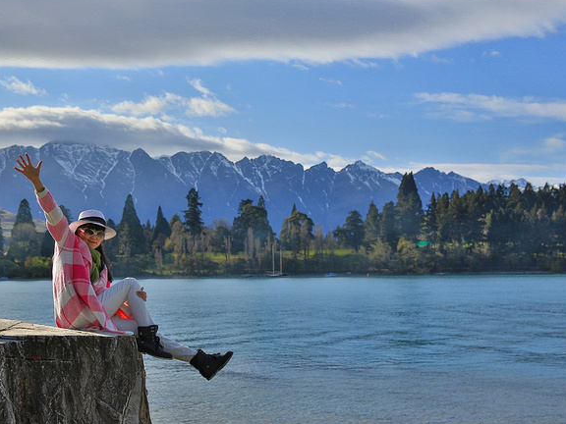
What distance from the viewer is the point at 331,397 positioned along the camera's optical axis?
17.2 metres

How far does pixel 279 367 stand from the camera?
23455 mm

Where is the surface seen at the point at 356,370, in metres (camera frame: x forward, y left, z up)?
(22.14, -2.44, -5.28)

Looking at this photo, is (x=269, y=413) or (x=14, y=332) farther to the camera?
(x=269, y=413)

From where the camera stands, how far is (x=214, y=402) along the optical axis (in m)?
16.7

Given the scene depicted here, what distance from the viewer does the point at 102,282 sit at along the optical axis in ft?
26.4

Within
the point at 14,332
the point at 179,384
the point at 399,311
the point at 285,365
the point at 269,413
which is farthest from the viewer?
the point at 399,311

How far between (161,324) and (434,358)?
2410 cm

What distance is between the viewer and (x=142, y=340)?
7786mm

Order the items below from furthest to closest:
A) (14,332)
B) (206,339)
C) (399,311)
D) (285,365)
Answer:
(399,311)
(206,339)
(285,365)
(14,332)

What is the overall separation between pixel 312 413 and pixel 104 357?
9.06 m

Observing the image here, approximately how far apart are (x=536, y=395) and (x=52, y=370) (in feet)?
46.2

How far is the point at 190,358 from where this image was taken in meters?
8.33

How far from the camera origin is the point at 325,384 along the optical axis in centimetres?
1933

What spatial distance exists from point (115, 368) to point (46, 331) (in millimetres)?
802

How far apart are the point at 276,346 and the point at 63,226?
2434 centimetres

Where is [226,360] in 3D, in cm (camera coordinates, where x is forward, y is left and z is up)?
(836, 70, -186)

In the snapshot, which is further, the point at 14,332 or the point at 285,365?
the point at 285,365

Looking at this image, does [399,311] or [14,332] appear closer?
[14,332]

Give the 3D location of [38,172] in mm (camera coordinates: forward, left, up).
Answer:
(6811, 2468, 403)

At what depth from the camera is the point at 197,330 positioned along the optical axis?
133 ft

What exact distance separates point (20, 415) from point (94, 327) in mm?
1251

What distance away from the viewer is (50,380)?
6569mm
